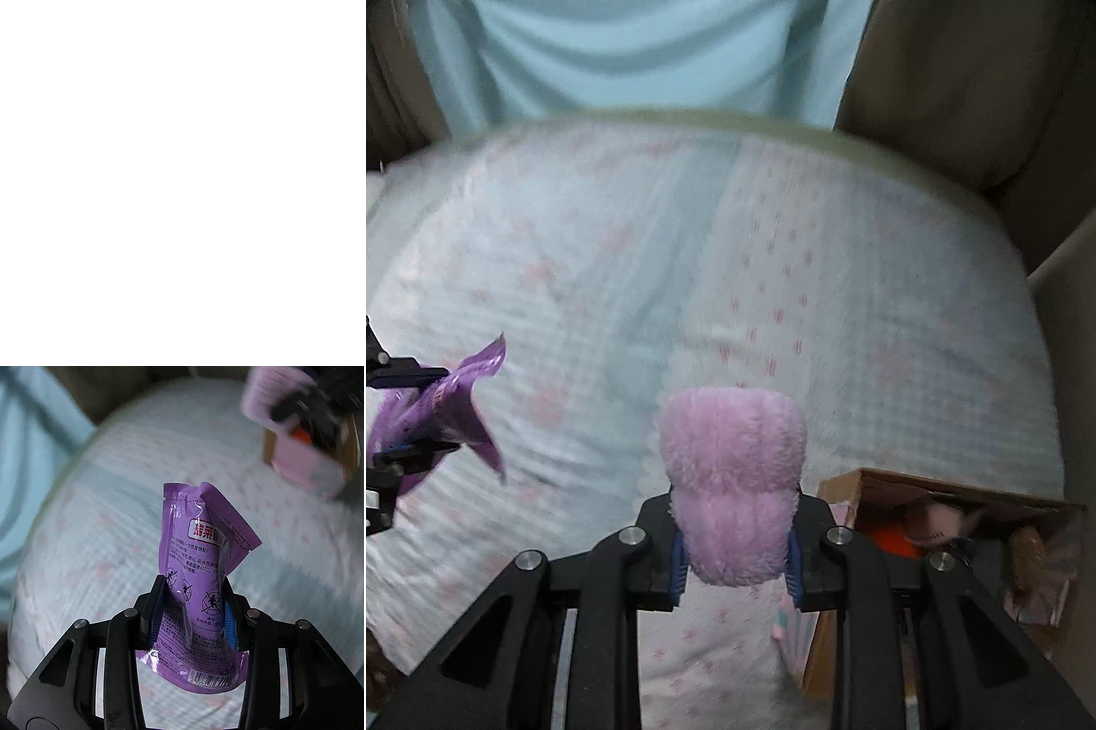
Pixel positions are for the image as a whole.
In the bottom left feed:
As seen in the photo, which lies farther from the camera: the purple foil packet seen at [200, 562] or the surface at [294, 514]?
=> It would be the surface at [294, 514].
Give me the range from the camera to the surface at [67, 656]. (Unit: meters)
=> The depth is 0.053 m.
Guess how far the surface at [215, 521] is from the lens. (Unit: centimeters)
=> 9.4 cm from the camera.
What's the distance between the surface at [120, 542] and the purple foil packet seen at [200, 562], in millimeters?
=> Looks like 296 mm.
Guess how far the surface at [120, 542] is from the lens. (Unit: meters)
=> I'd say 0.352 m.
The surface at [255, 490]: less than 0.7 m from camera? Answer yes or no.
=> Yes
